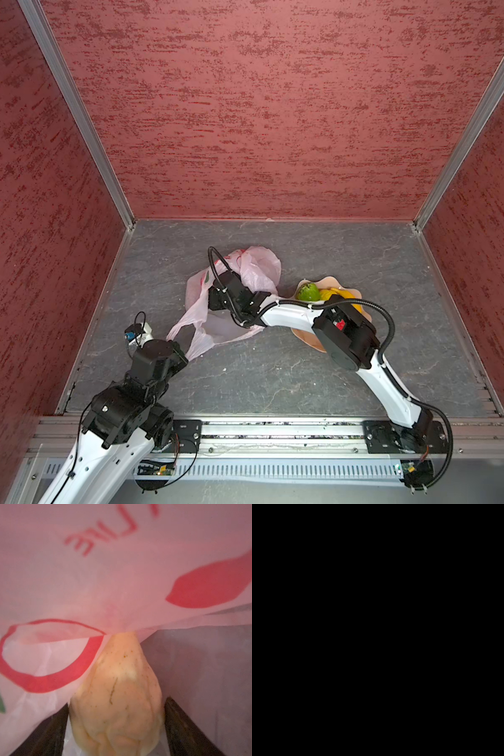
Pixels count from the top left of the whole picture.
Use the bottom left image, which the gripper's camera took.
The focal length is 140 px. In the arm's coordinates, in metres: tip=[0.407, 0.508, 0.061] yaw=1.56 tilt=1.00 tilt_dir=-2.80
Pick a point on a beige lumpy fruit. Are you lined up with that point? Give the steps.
Beige lumpy fruit: at (118, 674)
Spot straight below the gripper: (112, 707)
Error right in the image: about 0.013 m
Error up in the image: about 0.017 m
Image right, in the arm's axes = (cos(yaw), sin(yaw)) = (cos(1.56), sin(1.56)) = (0.011, 1.000)
Image up, in the arm's axes = (-sin(yaw), cos(yaw)) = (-1.000, 0.011)
Move = error right * image right + error up * image up = 0.013 * (0.011, 1.000) + 0.017 * (-1.000, 0.011) = (-0.017, 0.013) m
Target = tip + move = (0.407, 0.508) + (-0.017, 0.013) = (0.390, 0.521) m
Length of the move = sqrt((-0.017)^2 + 0.013^2) = 0.021 m
Lined up (within 0.02 m)? 0.021 >= 0.02, so no
